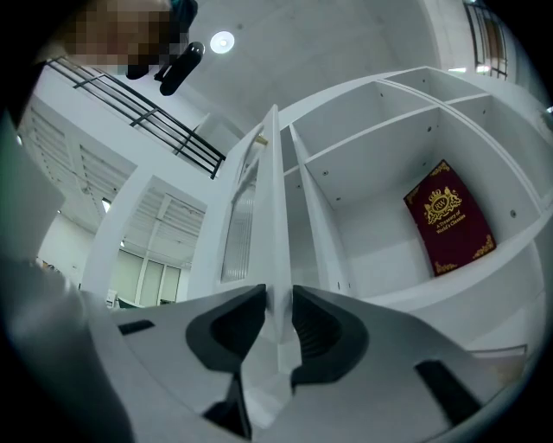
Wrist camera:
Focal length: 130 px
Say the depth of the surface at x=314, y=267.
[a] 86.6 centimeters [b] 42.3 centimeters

b

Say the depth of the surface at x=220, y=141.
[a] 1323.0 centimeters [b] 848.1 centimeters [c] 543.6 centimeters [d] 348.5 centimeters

d

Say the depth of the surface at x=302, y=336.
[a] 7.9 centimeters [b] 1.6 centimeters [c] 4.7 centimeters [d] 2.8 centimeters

a

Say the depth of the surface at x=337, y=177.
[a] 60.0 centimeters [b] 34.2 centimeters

b

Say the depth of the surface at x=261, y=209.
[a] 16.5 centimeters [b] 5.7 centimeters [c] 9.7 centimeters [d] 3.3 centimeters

a

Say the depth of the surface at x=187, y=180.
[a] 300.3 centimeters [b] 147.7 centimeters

b

